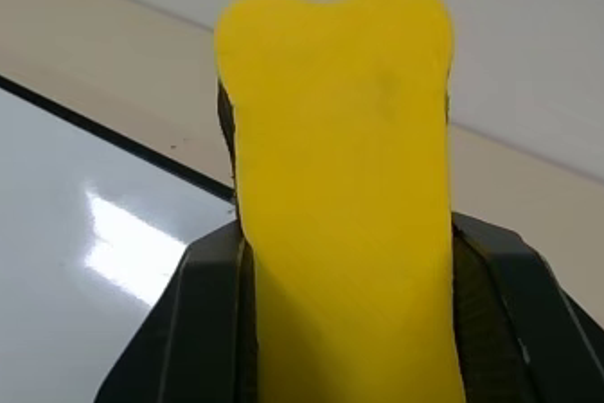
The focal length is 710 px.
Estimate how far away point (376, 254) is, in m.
0.087
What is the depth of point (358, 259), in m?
0.087
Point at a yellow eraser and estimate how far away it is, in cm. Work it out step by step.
Position in the image: (335, 85)
Opposite edges: (253, 250), (449, 242)
Size in pixels = sqrt((449 - 253)^2 + (250 - 242)^2) = 196 px
True size: about 2.4 cm
Distance from the camera = focal length * true size / size in pixels = 710 * 2.4 / 196 = 8.7 cm
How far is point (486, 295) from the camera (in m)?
0.078
